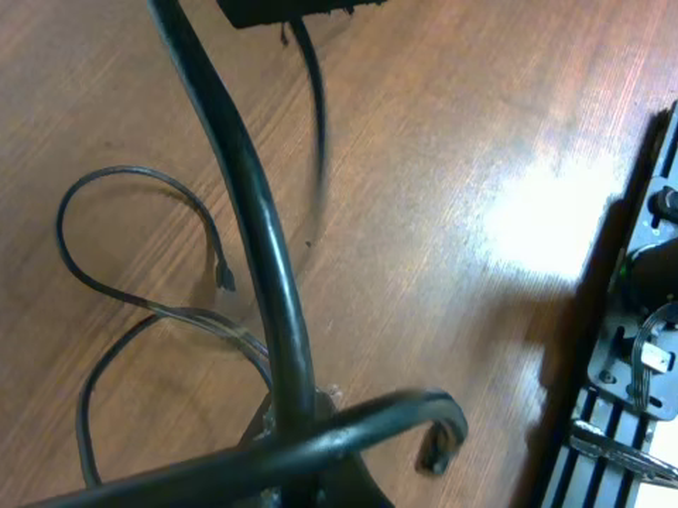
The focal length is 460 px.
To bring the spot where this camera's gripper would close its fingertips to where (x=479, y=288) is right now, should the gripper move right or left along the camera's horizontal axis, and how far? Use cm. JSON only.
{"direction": "right", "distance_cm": 12.7}

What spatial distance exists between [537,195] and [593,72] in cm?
16.6

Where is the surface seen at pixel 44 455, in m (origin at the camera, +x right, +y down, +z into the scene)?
(-0.218, 0.149, 0.322)

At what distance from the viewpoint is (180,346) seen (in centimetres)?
35.8

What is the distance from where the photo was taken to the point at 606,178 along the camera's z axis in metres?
0.451

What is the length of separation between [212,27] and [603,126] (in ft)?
1.335

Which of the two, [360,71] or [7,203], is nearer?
[7,203]

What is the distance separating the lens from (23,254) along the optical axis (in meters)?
0.368

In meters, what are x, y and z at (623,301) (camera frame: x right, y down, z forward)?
(0.224, 0.038, 0.377)

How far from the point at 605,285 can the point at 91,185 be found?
18.21 inches

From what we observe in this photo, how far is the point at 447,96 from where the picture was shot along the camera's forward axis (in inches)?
18.22

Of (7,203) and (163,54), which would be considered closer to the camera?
(7,203)

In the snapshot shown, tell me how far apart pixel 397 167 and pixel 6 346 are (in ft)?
1.193

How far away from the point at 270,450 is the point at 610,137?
1.663 ft

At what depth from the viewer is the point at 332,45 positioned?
0.470 meters

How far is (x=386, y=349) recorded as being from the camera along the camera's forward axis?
1.232 feet

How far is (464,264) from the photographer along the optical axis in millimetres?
406

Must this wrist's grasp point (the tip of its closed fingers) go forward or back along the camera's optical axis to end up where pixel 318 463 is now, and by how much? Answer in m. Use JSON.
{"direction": "back", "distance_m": 0.027}

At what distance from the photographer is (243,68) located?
451 mm

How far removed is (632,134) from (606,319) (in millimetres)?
213

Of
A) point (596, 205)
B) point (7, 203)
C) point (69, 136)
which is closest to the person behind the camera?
point (7, 203)

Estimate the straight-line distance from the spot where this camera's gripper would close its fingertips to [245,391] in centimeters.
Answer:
27.6

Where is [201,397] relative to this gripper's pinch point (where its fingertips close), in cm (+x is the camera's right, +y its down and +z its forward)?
(-9.9, 7.7, 25.2)

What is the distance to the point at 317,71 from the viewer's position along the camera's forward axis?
0.458m

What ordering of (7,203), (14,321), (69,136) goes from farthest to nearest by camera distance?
(69,136)
(7,203)
(14,321)

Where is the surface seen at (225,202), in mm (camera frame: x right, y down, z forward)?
(-101, -46, 402)
